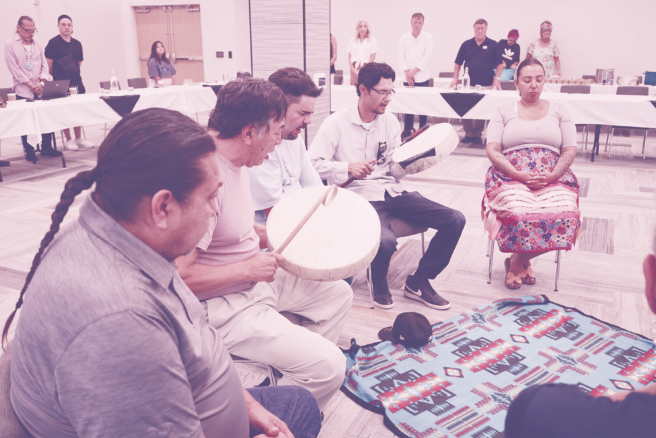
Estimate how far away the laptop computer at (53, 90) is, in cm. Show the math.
Edge pixels: (42, 90), (68, 88)
True span ≈ 28.3 cm
Apparent span = √((68 − 42)² + (90 − 88)²) = 26 px
Focal length ≈ 510 px
Depth = focal length × true span ÷ apparent span = 510 × 28.3 ÷ 26 = 555.1 cm
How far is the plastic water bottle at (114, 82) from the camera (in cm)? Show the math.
Edge pixels: (114, 68), (113, 92)
True span ≈ 28.2 cm
Apparent span = √((114 − 113)² + (92 − 68)²) = 24 px
Depth = focal length × true span ÷ apparent span = 510 × 28.2 ÷ 24 = 599.2 cm
